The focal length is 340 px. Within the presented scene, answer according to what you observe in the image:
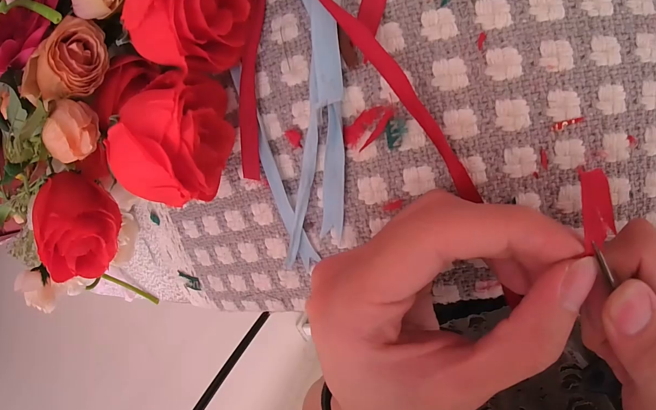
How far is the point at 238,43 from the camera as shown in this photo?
126 mm

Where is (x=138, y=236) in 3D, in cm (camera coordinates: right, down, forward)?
(-15.9, 2.5, 24.3)

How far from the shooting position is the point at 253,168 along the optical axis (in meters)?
0.153

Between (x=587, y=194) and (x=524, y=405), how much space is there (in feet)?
0.748

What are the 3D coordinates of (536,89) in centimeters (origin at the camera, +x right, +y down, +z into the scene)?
(7.4, -4.3, 9.9)

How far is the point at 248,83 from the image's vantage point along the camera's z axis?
0.138 m

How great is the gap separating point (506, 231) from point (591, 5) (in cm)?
9.2

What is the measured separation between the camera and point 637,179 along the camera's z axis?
92 millimetres

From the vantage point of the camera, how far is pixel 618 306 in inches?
2.55

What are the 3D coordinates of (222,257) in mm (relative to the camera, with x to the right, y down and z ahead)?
(-66, 31, 199)

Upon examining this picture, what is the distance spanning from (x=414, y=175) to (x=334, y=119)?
39 mm

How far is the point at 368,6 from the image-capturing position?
10.9 centimetres

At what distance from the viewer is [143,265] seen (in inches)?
10.24

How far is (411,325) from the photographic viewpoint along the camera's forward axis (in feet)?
0.441

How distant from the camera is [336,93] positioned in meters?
0.125

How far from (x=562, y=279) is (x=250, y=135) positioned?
13.3 centimetres
